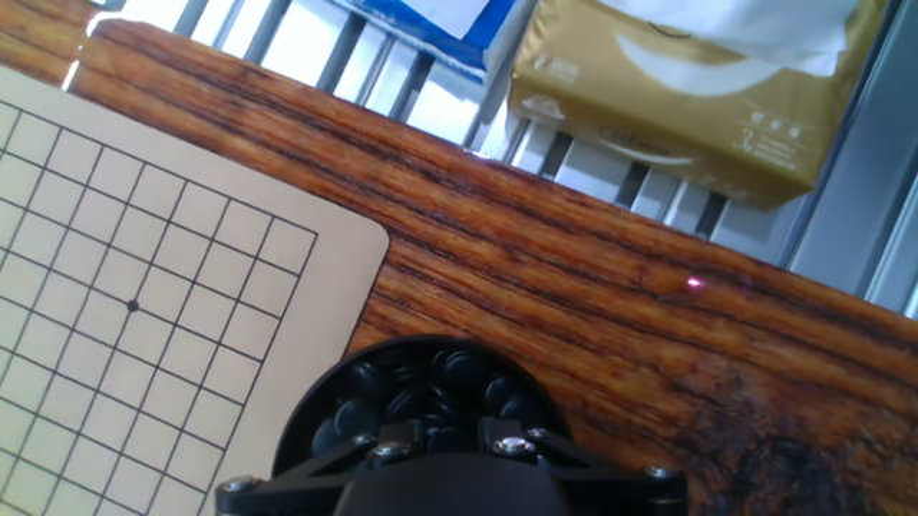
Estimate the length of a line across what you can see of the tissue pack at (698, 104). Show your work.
Real size: about 13.6 cm
Edges: (509, 104), (846, 104)
Size in the image = 846 - 509 = 337 px
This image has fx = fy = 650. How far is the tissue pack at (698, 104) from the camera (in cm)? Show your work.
Distance from the camera = focal length * real size / size in the image = 650 * 13.6 / 337 = 26.2 cm
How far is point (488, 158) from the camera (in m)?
0.319
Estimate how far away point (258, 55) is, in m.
0.330
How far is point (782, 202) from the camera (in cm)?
28.5
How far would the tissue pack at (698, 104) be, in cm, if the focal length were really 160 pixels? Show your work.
Distance from the camera = focal length * real size / size in the image = 160 * 13.6 / 337 = 6.5 cm
